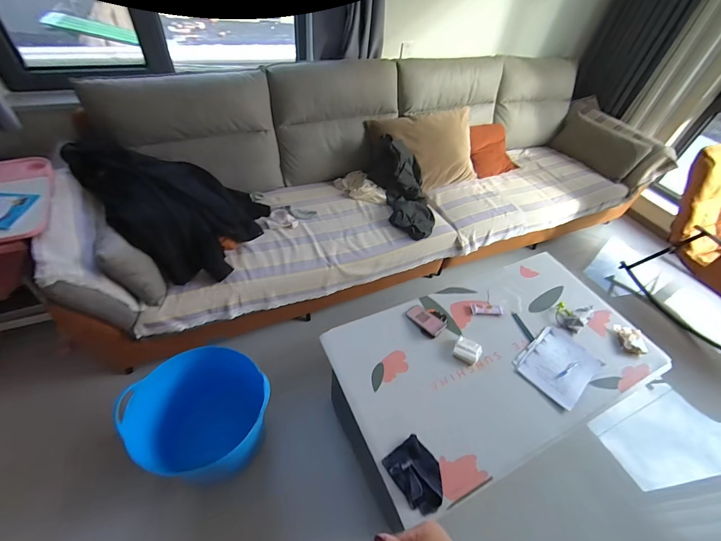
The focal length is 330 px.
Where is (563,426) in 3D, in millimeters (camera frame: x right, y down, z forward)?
(736, 564, 1191)

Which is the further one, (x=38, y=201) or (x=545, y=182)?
(x=545, y=182)

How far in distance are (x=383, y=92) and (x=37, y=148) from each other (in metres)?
1.708

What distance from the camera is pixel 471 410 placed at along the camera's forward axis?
1238mm

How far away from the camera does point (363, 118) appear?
1828mm

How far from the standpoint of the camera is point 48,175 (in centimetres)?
130.4

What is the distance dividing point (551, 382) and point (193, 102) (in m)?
1.914

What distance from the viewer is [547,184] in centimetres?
214.9

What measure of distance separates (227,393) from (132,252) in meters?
0.619

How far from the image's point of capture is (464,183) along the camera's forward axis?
2062 mm

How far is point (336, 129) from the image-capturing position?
1798 mm

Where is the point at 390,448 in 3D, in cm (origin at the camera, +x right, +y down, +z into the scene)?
(9.6, 57.0, 105.6)

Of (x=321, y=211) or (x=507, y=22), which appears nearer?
(x=321, y=211)

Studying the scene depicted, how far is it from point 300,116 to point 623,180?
2.121 m

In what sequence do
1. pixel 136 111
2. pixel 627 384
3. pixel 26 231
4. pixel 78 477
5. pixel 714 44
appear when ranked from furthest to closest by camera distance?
pixel 714 44 > pixel 78 477 > pixel 136 111 > pixel 627 384 > pixel 26 231

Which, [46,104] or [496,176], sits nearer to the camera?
[46,104]

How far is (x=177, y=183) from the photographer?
141.3cm

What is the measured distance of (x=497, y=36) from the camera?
6.849ft

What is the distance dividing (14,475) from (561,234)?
319.3 centimetres

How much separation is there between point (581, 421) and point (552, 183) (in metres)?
1.559

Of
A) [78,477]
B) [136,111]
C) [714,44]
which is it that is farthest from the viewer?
[714,44]

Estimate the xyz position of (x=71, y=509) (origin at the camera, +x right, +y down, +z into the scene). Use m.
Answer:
(-1.361, 1.126, 1.549)

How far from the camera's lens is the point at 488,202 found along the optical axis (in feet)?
6.246
